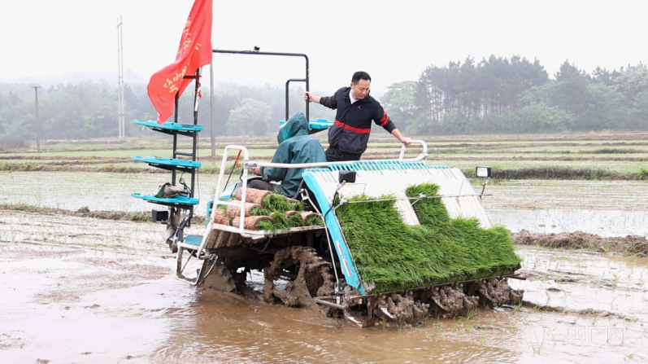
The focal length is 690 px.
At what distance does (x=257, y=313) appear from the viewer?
671 centimetres

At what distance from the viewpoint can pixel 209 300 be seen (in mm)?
7281

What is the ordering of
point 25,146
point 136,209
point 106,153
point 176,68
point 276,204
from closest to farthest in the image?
point 276,204 < point 176,68 < point 136,209 < point 106,153 < point 25,146

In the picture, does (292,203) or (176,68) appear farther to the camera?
(176,68)

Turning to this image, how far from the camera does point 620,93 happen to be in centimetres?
6462

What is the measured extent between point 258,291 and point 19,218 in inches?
320

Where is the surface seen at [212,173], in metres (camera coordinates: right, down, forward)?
(-4.18, -0.34, 25.83)

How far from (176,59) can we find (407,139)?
2.79 m

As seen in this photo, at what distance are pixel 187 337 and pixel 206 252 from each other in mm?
2006

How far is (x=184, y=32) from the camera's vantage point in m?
7.86

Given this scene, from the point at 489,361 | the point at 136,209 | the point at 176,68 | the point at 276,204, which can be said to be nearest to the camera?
the point at 489,361

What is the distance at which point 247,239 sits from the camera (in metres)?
6.80

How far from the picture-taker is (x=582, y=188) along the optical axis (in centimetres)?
1830

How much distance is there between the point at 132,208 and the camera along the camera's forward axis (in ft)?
50.2

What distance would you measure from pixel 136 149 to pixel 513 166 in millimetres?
34600

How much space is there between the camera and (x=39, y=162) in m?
34.3

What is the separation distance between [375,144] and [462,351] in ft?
137

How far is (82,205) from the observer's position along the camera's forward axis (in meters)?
16.2

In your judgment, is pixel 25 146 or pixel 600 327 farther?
pixel 25 146

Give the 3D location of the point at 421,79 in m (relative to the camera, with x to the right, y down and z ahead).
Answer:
(10.81, -11.35, 76.25)

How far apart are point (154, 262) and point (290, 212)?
3813 mm

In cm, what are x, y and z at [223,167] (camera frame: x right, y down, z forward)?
(-95, -14, 654)

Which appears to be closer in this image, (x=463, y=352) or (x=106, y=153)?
(x=463, y=352)
